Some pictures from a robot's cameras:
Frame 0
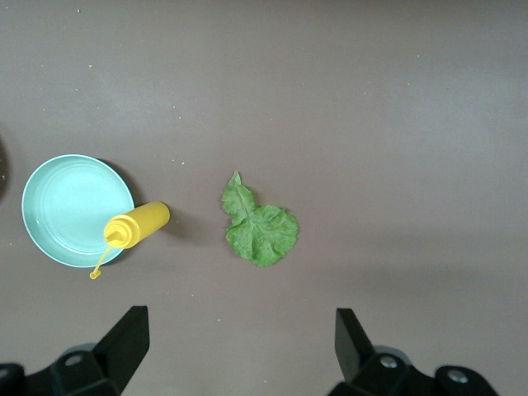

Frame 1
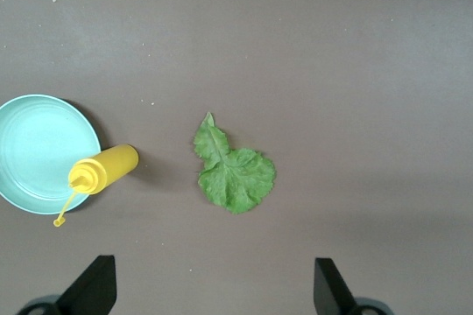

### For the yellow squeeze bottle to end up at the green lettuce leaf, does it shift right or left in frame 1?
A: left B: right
B

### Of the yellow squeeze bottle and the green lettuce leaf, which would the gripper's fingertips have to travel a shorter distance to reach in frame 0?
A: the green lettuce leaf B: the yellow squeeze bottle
B

